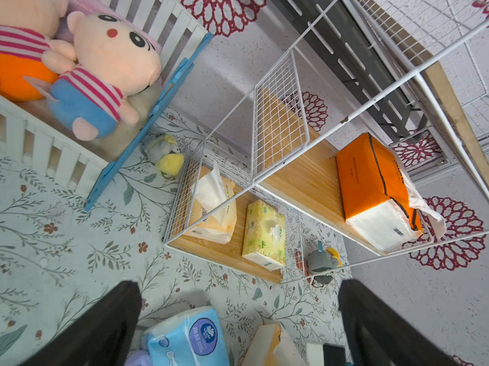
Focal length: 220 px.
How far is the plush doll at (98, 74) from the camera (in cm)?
28.8
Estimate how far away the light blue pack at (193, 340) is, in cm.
32.0
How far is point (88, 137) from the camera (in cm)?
29.9
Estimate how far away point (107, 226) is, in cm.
35.1
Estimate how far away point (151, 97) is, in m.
0.392
